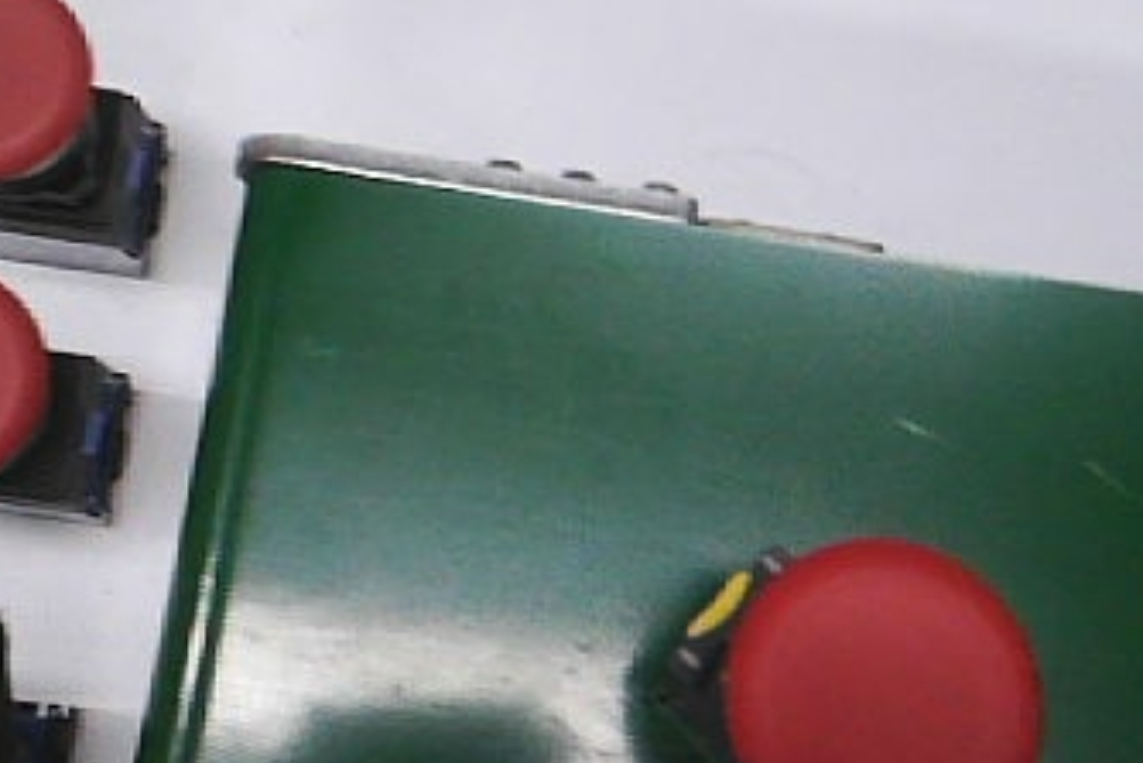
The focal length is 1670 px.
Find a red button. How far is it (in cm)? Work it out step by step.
Position in the image: (877, 672)
Edge pixels: (727, 704), (1042, 704)
Size in the image = 1042 - 727 = 315 px
Actual size ≈ 3.5 cm
Depth = focal length · actual size / size in the image = 1670 · 3.5 / 315 = 18.6 cm
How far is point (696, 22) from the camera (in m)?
0.37
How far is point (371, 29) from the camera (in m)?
0.36
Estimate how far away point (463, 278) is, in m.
0.28
